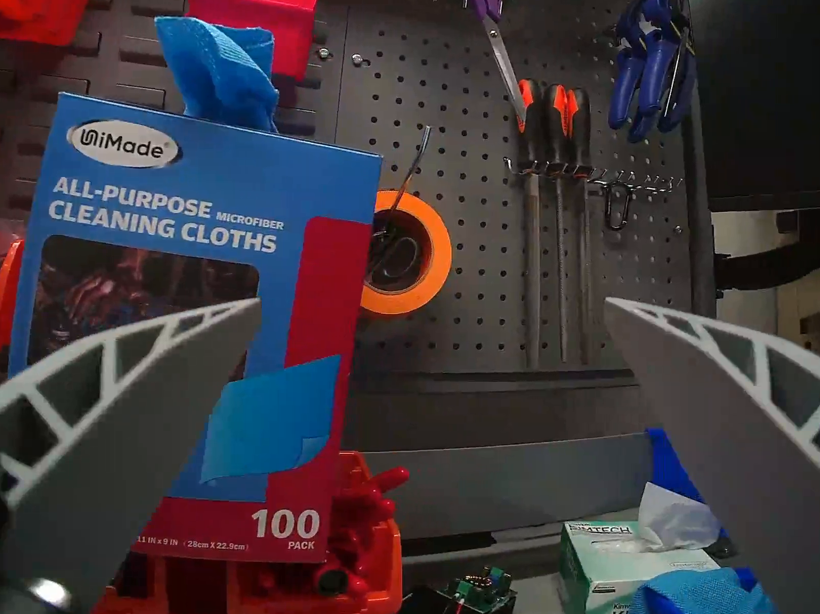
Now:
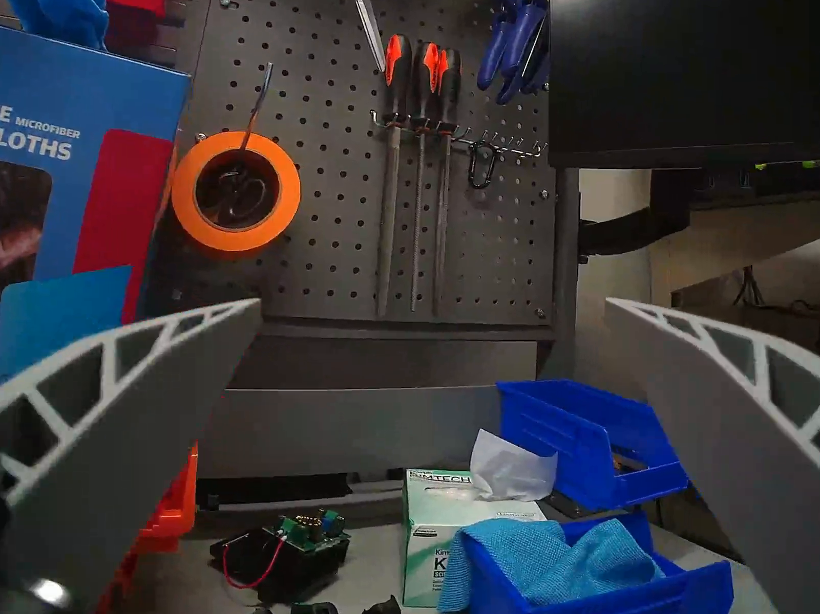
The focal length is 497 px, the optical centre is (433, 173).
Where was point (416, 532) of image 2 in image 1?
[595, 589]
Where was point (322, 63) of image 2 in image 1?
[454, 113]
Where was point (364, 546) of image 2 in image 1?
[526, 599]
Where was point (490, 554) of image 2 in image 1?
[677, 607]
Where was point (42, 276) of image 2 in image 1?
[254, 372]
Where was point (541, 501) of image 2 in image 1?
[708, 548]
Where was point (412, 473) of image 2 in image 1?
[572, 526]
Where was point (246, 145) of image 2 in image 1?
[397, 205]
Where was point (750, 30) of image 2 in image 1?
out of view
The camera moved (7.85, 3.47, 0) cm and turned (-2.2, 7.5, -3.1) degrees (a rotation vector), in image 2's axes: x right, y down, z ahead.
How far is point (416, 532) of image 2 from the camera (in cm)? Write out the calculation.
Same point in image 1: (595, 589)
Lens distortion: too large to triangulate
Depth by eye ≈ 37.5 cm
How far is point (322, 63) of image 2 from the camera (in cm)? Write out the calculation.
Same point in image 1: (454, 113)
Lens distortion: small
Corrected for the turn = (454, 113) rotated by (2.2, -7.5, 3.1) degrees = (393, 93)
Shift in x = 393 - 322 = 71 px
Pixels from centre = 393 - 433 = -40 px
Depth = (focal length × move right - pixels from centre × move ahead) / shift = (497 × 7.85 - (-40) × 0) / 71 = (3901.45 - 0) / 71 = 3901.45 / 71 = 54.9 cm
